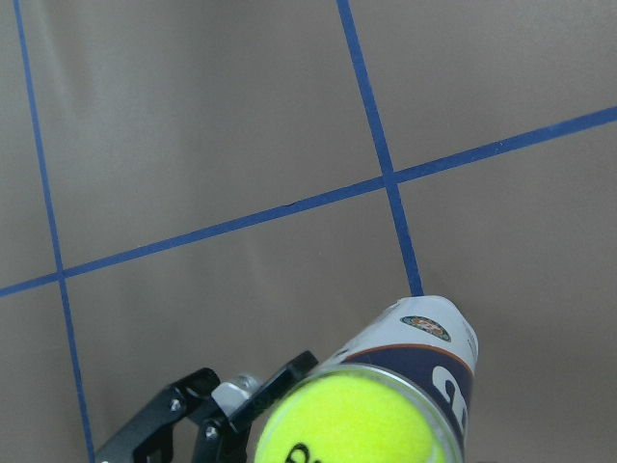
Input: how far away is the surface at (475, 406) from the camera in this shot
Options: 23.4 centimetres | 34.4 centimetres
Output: 34.4 centimetres
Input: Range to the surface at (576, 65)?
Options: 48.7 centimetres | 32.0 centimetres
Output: 32.0 centimetres
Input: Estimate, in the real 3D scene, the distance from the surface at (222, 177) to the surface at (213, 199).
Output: 2.3 centimetres
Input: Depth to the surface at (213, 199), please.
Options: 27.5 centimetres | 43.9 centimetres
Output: 43.9 centimetres
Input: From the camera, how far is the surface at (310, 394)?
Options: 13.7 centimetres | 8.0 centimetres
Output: 13.7 centimetres
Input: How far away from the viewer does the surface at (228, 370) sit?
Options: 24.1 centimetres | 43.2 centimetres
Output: 43.2 centimetres
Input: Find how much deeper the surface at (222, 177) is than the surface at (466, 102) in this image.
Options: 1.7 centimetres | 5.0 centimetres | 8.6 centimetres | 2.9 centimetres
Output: 8.6 centimetres
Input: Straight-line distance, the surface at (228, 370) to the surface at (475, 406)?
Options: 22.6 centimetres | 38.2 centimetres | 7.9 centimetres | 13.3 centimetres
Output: 22.6 centimetres
